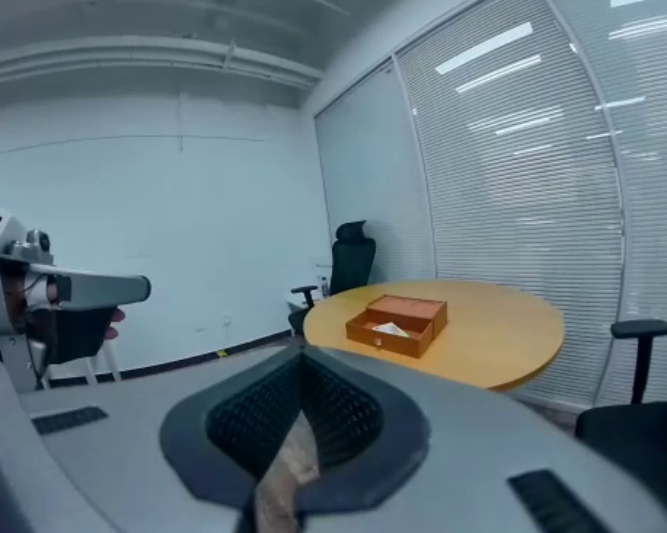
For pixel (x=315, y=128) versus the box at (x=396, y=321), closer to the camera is the box at (x=396, y=321).
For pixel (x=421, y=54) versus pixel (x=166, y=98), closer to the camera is pixel (x=421, y=54).
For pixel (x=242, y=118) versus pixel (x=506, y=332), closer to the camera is pixel (x=506, y=332).
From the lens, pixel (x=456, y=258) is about one hundred thirty-four centimetres away.
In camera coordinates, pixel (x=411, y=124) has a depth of one hundred thirty-three centimetres.
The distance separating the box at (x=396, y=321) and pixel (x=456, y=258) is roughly eighty-seven centimetres.
